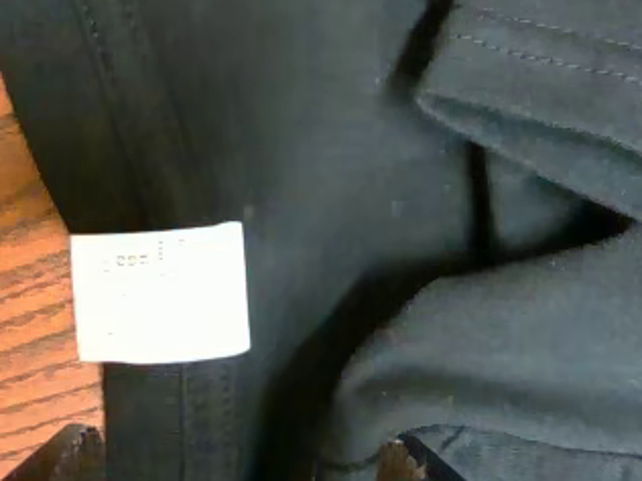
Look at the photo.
Could you estimate how far the black hem located at 185,449 is from the camera (inches)? Roughly is fine.

around 5 inches

Work out how far the white label located at 161,291 is from the camera's viewpoint. Use inches. Roughly is fine.

around 5 inches

What's the camera depth reading for the surface at 175,262 (inches)? Roughly is fine.

around 5 inches

